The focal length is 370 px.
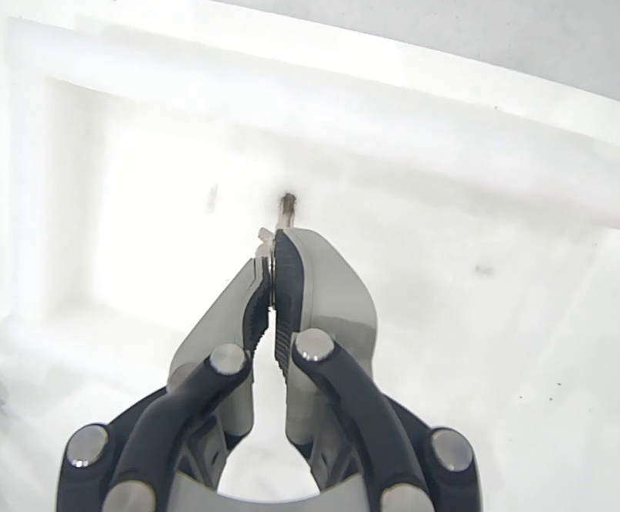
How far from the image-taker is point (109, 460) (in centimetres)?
6.6

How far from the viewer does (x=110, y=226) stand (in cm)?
19.0

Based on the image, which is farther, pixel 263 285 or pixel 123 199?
pixel 123 199

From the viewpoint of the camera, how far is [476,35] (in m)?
0.150

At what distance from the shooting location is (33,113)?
14.0 cm

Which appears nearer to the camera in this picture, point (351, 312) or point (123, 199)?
point (351, 312)

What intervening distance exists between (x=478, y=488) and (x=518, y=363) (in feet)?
0.434

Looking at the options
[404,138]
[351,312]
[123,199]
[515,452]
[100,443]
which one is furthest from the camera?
[515,452]

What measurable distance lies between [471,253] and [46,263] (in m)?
0.199

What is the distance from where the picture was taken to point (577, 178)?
119 millimetres

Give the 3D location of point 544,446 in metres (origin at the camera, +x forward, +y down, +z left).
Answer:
(0.202, 0.104, -0.127)

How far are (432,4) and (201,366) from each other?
0.163 meters

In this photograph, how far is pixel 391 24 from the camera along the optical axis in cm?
15.3

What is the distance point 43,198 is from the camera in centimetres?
15.5

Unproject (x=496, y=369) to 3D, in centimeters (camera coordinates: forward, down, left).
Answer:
(18.1, 5.5, -8.9)

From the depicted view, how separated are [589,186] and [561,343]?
92 mm

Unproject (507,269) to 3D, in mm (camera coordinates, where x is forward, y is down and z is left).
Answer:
(163, 6, -84)

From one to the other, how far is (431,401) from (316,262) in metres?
0.131

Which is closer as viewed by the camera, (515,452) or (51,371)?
(515,452)

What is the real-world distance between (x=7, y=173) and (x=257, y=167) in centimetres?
16.5

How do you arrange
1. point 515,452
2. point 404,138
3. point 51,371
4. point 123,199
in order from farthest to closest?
1. point 51,371
2. point 515,452
3. point 123,199
4. point 404,138

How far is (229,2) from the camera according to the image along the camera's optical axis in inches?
6.26

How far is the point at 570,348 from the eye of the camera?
17.9 cm
